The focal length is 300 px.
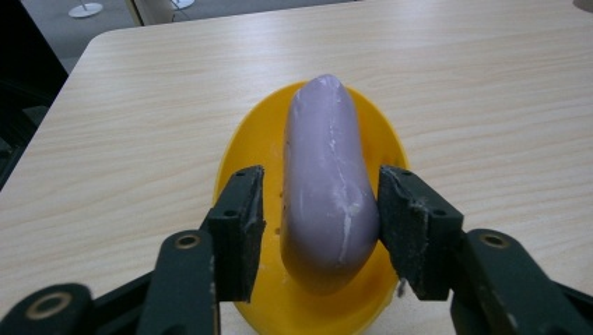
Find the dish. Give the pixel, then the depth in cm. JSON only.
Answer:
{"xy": [252, 140], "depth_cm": 14.4}

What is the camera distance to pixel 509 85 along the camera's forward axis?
9.66 inches

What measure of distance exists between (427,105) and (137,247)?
0.216 meters

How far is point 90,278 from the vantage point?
0.489ft

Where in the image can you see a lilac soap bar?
(325, 179)

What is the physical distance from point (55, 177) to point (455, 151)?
0.851 ft

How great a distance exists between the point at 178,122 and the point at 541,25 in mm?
371

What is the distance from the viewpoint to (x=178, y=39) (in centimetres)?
31.0

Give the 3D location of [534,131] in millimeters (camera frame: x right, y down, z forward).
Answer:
(166, -25, 210)

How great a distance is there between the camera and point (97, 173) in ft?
0.636

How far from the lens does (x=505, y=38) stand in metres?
0.298

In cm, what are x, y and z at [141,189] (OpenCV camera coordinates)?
(-9.4, 1.3, 18.4)

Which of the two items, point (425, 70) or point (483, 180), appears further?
point (425, 70)

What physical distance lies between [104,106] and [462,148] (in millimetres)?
268

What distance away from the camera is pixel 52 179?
0.191 m

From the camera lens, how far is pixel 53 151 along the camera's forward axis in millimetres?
208

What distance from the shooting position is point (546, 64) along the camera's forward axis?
0.867ft

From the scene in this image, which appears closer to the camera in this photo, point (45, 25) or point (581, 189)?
point (581, 189)

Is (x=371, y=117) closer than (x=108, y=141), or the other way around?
(x=371, y=117)
